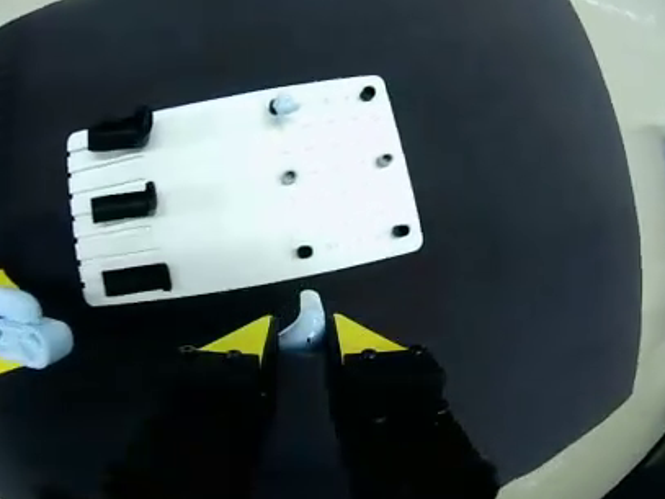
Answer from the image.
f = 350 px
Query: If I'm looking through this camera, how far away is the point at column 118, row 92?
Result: 9.7 in.
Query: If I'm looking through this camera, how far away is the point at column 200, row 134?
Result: 10.1 in.
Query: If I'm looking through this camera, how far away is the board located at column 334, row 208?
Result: 10.8 in.
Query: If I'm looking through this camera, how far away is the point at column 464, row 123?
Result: 11.6 in.
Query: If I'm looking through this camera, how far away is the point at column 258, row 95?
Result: 10.4 in.
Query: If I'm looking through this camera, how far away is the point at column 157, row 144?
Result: 9.9 in.
